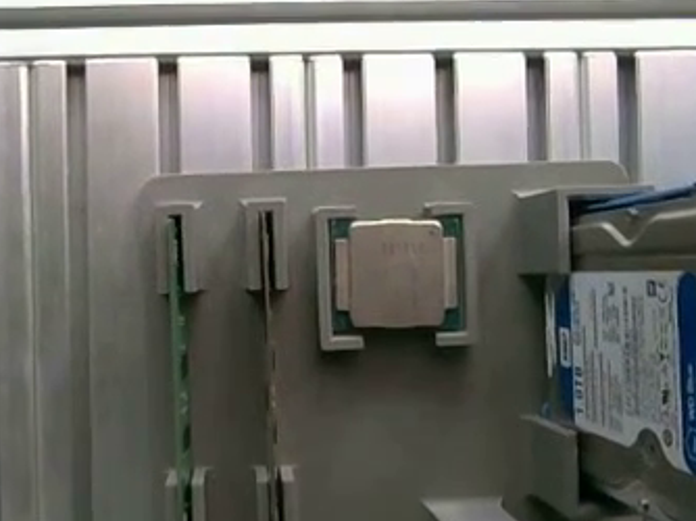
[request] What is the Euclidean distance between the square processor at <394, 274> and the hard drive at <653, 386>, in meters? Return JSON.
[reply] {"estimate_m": 0.107}
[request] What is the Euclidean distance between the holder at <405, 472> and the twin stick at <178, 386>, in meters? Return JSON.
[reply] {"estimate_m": 0.105}
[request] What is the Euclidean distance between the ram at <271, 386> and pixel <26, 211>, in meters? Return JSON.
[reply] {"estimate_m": 0.129}
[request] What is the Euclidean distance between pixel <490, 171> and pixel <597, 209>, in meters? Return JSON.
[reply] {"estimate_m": 0.056}
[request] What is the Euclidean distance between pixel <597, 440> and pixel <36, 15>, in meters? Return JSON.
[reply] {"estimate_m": 0.284}
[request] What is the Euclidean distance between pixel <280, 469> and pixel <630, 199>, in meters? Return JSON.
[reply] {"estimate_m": 0.170}
